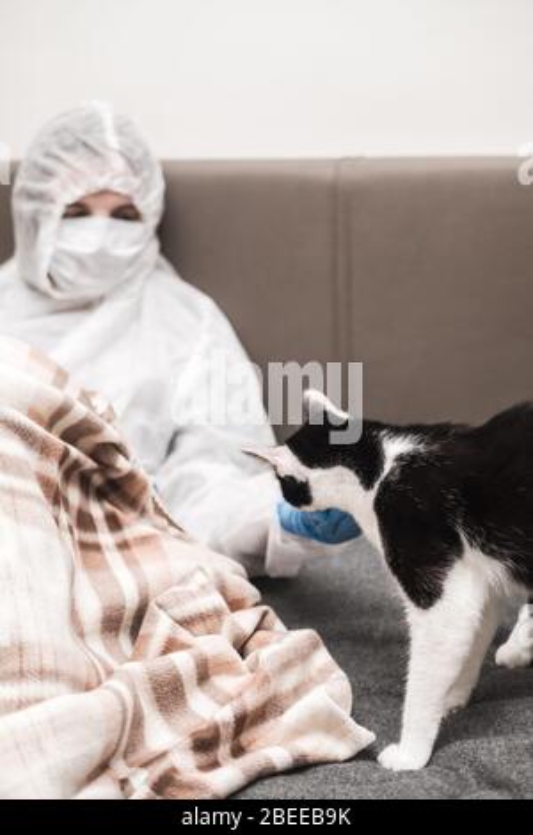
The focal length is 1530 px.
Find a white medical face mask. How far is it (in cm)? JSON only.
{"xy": [96, 254], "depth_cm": 208.1}
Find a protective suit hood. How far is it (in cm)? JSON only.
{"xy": [75, 176], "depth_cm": 210.0}
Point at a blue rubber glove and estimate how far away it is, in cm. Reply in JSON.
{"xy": [318, 524], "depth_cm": 169.5}
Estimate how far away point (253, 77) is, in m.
2.236
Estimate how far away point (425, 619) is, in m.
1.461
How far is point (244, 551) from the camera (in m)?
1.867
